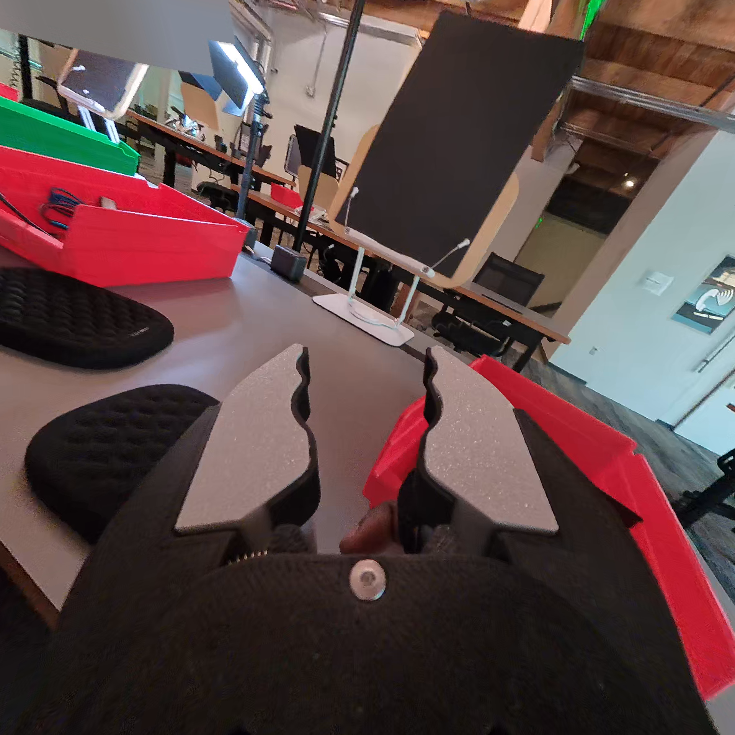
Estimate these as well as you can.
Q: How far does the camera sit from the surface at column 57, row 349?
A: around 0.269 meters
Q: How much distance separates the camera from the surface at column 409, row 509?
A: around 0.138 meters
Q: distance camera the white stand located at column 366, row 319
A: around 0.694 meters
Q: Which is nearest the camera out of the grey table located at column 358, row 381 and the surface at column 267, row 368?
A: the surface at column 267, row 368
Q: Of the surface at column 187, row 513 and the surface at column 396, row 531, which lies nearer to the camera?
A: the surface at column 187, row 513
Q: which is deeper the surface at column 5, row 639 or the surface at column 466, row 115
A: the surface at column 466, row 115
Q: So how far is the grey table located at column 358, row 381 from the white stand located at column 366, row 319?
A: around 0.269 meters
